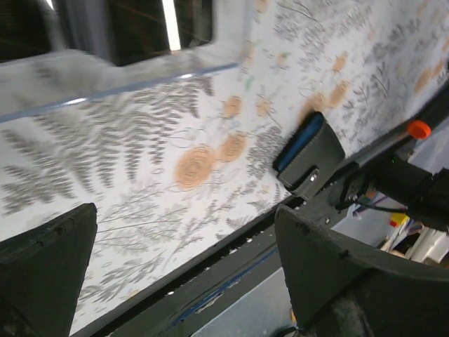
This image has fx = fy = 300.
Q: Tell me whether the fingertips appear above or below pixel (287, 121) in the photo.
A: Below.
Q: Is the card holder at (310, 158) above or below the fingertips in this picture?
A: Above.
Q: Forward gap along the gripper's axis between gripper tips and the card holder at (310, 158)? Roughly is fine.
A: 14 cm.
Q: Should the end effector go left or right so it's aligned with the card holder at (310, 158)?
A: Right.
